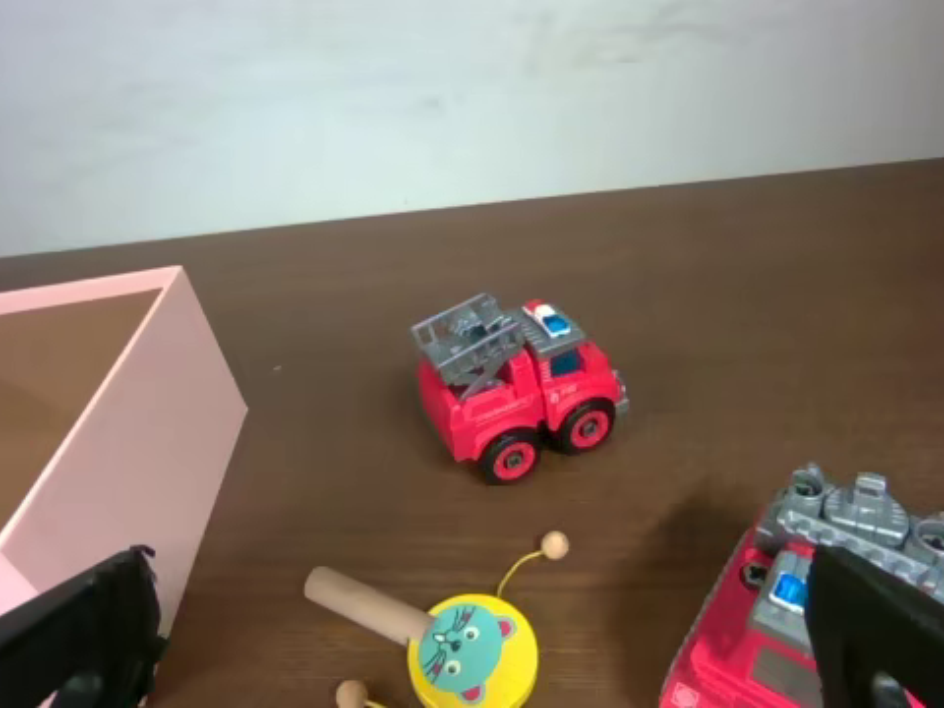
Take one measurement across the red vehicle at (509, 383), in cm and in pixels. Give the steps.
True size ~ 8.7 cm
Edges: (433, 420), (592, 344)
Size in pixels = sqrt((592 - 433)**2 + (420 - 344)**2) = 176 px
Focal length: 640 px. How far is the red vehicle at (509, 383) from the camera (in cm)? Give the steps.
Depth = focal length * true size / size in pixels = 640 * 8.7 / 176 = 31.6 cm
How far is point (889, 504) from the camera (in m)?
0.212
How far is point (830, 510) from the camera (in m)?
0.216
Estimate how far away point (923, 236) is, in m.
0.458
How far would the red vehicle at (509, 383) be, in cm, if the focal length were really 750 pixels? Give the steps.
Depth = focal length * true size / size in pixels = 750 * 8.7 / 176 = 37.1 cm
